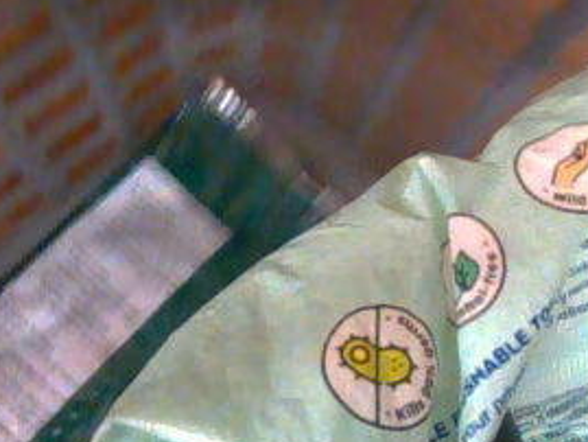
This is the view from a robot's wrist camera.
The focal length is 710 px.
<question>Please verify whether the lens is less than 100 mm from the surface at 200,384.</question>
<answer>Yep</answer>
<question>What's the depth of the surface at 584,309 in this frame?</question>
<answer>85 mm</answer>
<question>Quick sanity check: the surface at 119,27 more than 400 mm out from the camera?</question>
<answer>Nope</answer>
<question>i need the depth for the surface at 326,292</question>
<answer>76 mm</answer>
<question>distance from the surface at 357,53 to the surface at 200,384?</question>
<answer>204 mm</answer>
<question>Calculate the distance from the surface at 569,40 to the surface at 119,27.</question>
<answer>151 mm</answer>
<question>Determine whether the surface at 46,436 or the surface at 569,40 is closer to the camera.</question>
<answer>The surface at 569,40</answer>
